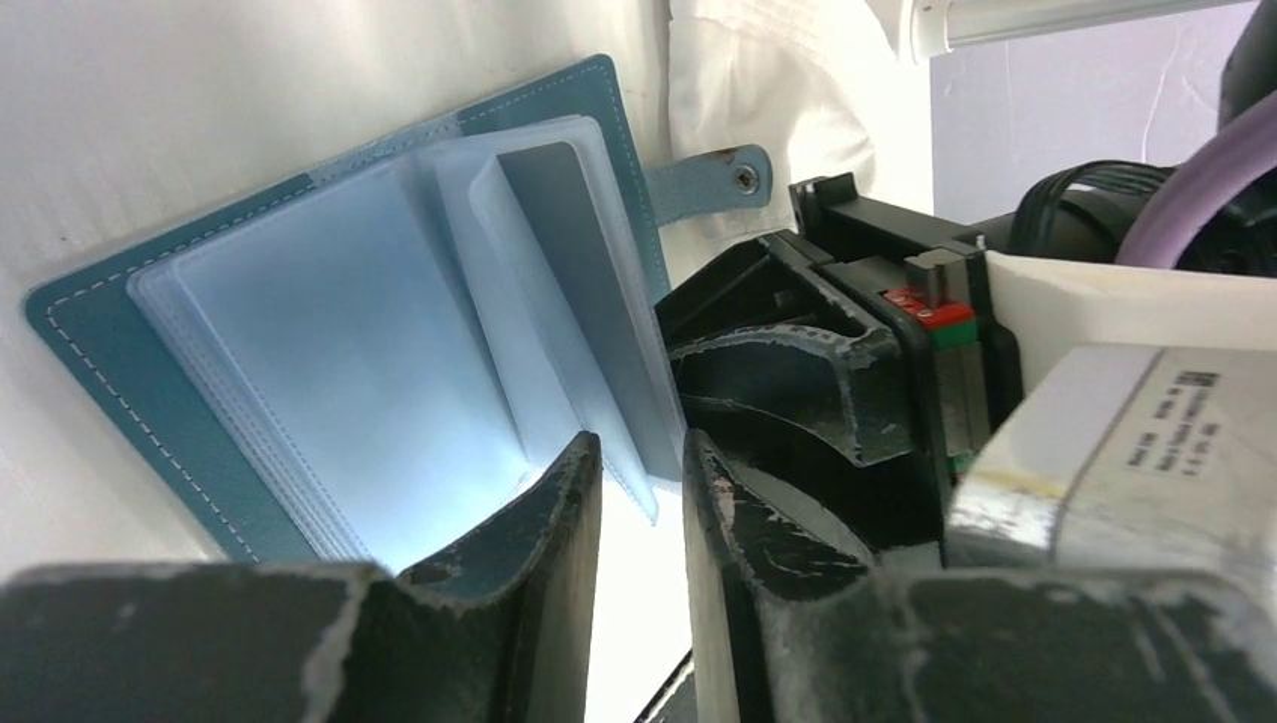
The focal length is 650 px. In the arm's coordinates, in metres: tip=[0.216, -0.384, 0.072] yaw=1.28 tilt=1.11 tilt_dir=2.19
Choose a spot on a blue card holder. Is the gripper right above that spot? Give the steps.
Blue card holder: at (86, 320)
Spot straight below the gripper: (640, 444)
Error right in the picture: about -0.085 m
Error up in the picture: about 0.030 m
Picture right, in the arm's axes = (cos(yaw), sin(yaw)) = (cos(1.28), sin(1.28)) = (0.287, 0.958)
Picture up, in the arm's axes = (-sin(yaw), cos(yaw)) = (-0.958, 0.287)
Move = error right * picture right + error up * picture up = -0.085 * (0.287, 0.958) + 0.030 * (-0.958, 0.287) = (-0.053, -0.073) m
Goal = tip + move = (0.216, -0.384) + (-0.053, -0.073) = (0.163, -0.457) m
Length of the move = sqrt((-0.053)^2 + (-0.073)^2) = 0.090 m
Lined up (within 0.02 m)? 0.090 >= 0.02, so no
